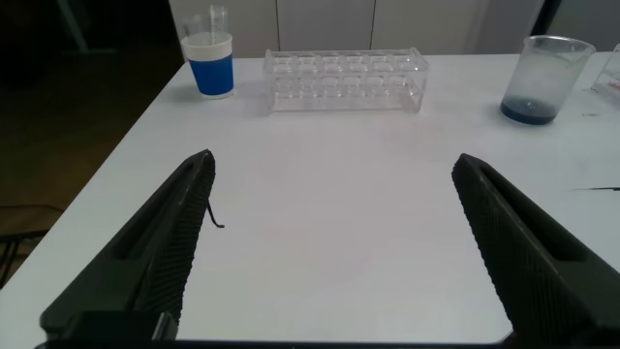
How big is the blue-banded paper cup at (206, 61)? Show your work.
True size ≈ 10.2 cm
Edges: (206, 32), (208, 98)
Size in pixels = √((208 - 206)² + (98 - 32)²) = 66 px
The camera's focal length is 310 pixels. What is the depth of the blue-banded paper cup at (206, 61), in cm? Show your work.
Depth = focal length · true size / size in pixels = 310 · 10.2 / 66 = 47.9 cm
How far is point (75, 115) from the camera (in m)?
2.012
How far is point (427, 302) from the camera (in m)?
0.255
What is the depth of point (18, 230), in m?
1.296
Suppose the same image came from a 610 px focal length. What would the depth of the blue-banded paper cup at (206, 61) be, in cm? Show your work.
Depth = focal length · true size / size in pixels = 610 · 10.2 / 66 = 94.3 cm
